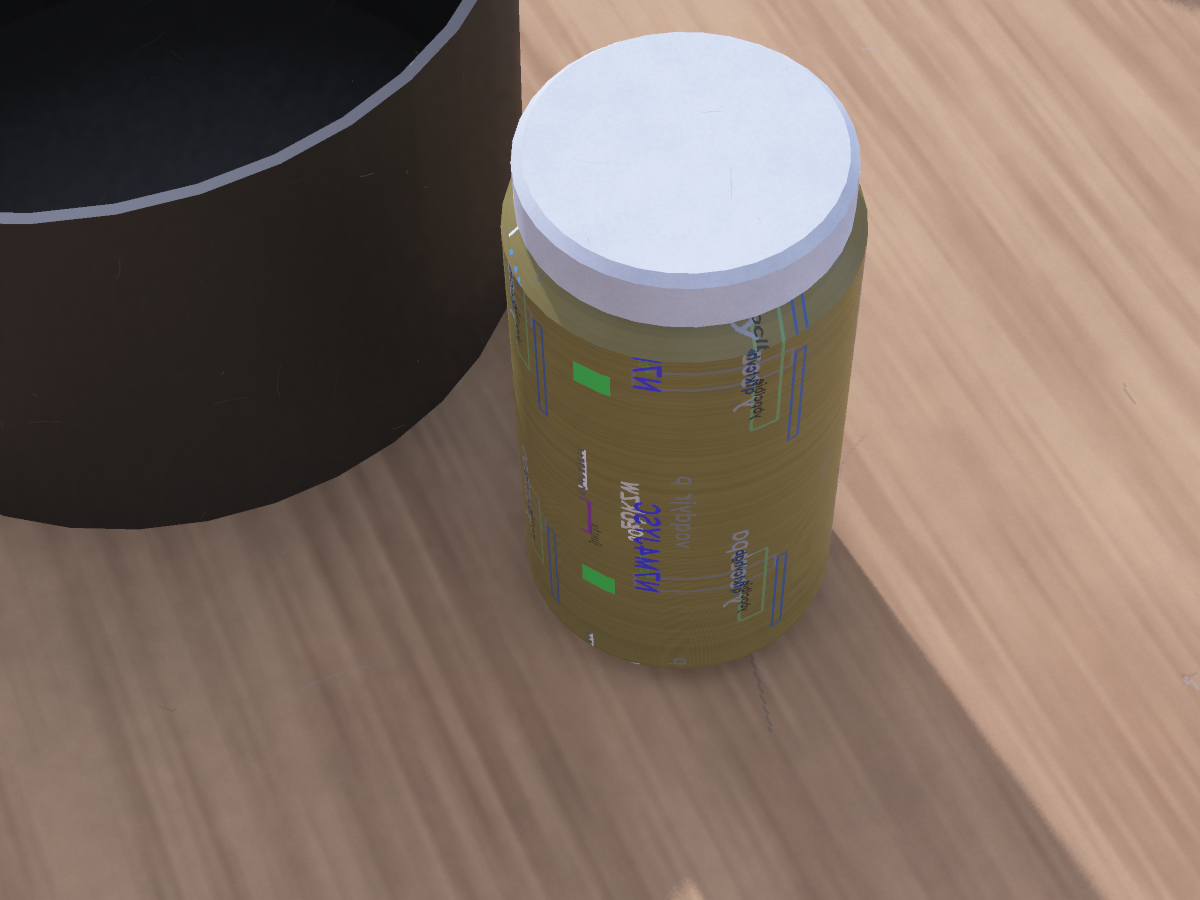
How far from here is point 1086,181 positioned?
1.953ft

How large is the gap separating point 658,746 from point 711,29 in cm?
23.3

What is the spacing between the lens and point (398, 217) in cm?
48.8

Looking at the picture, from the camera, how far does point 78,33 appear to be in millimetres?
630

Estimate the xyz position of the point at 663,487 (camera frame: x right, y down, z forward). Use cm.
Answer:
(1.3, 0.8, 44.3)

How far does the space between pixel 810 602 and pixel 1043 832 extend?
74 millimetres

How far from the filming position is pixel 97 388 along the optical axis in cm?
48.6

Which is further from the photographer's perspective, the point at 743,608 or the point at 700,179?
the point at 743,608

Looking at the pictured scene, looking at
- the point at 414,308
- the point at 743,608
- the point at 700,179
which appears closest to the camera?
the point at 700,179

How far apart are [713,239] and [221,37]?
0.274 meters

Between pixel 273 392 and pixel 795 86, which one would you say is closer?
pixel 795 86

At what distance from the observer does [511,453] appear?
54.5 cm

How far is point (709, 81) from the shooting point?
1.391ft

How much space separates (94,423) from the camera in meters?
0.497

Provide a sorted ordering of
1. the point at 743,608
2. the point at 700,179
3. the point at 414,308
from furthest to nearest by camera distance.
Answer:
the point at 414,308
the point at 743,608
the point at 700,179

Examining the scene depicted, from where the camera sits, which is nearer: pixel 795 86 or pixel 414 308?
pixel 795 86

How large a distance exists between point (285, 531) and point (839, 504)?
13.5 cm

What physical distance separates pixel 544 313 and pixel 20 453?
0.158 metres

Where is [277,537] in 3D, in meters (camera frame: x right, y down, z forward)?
(-0.078, 0.021, 0.532)

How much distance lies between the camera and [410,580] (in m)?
0.524

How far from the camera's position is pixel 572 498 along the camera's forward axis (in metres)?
0.461

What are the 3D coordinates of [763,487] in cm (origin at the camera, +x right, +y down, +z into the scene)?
(3.4, 0.8, 44.9)

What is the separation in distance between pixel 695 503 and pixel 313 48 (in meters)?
0.240
